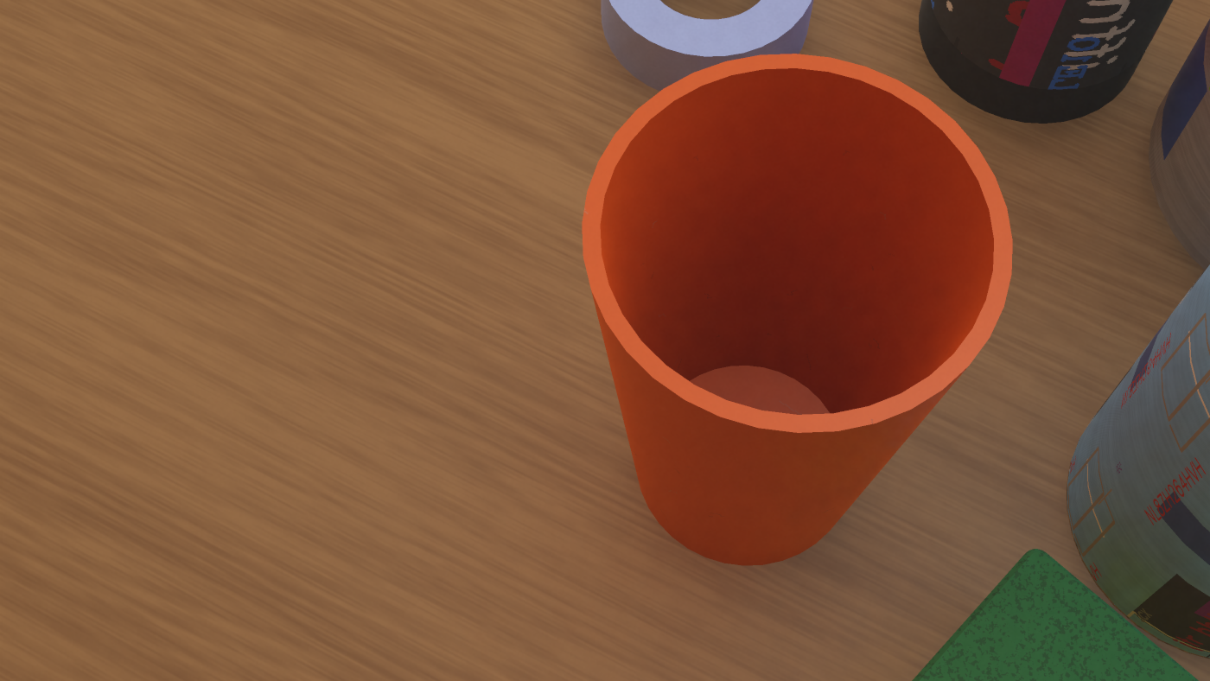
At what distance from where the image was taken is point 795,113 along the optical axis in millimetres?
278

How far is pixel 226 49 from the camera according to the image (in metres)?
0.398

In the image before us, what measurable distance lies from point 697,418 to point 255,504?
0.138 metres

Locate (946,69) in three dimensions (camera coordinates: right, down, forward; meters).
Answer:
(0.085, -0.067, 0.389)

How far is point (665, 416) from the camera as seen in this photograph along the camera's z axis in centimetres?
25.9

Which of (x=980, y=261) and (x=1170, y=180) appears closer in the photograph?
(x=980, y=261)

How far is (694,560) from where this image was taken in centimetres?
34.2

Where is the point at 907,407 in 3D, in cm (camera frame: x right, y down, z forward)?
(4.7, 1.0, 24.2)

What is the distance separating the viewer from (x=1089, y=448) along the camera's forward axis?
0.330 meters

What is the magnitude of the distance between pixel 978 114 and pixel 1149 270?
0.186 feet

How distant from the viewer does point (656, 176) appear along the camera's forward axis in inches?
10.98

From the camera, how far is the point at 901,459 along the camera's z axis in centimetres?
35.2

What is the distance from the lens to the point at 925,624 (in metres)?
0.336

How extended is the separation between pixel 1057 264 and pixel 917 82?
0.059 meters

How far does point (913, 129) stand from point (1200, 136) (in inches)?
4.33

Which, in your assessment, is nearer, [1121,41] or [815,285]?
[815,285]

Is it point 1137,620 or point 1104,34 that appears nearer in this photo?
point 1137,620
